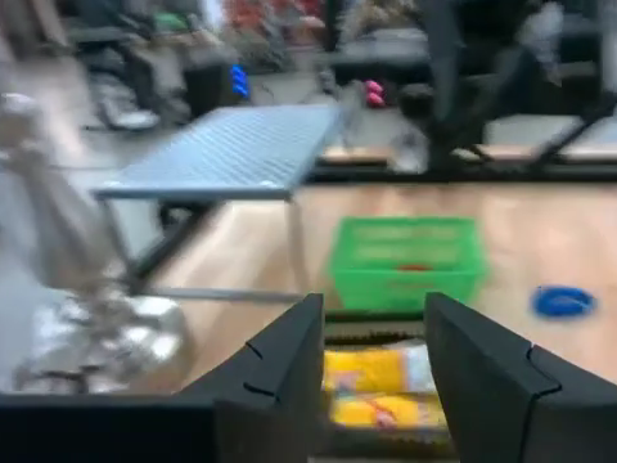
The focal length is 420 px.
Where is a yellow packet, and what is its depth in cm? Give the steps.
Pixel: (382, 412)
Opposite edges: (388, 395), (388, 428)
Span in pixels = 428 − 395 = 33 px
True span ≈ 2.2 cm
Distance from the camera = focal length × true span ÷ span in pixels = 420 × 2.2 ÷ 33 = 28.0 cm
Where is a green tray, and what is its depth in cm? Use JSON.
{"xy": [402, 257], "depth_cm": 49.7}
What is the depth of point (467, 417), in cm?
8.0
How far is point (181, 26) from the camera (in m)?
4.043
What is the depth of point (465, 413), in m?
0.081
